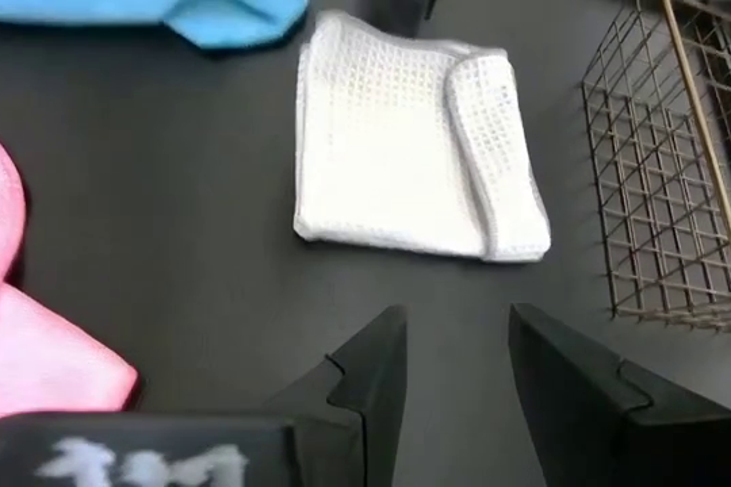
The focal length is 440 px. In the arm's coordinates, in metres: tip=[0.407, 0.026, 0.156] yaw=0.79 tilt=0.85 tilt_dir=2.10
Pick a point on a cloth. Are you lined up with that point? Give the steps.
Cloth: pixel (414, 176)
Spot straight below the gripper: (352, 399)
Offset right in the picture ~ 0.034 m
Offset up in the picture ~ 0.153 m
Picture right, in the arm's axes = (cos(yaw), sin(yaw)) = (cos(0.79), sin(0.79)) = (0.704, 0.710)
Picture up, in the arm's axes = (-sin(yaw), cos(yaw)) = (-0.710, 0.704)
Move = offset right * picture right + offset up * picture up = 0.034 * (0.704, 0.710) + 0.153 * (-0.710, 0.704) = (-0.085, 0.132) m
Target = tip + move = (0.407, 0.026) + (-0.085, 0.132) = (0.322, 0.158) m
Distance to move = sqrt((-0.085)**2 + 0.132**2) = 0.157 m
Lined up (within 0.02 m)? 0.157 >= 0.02, so no
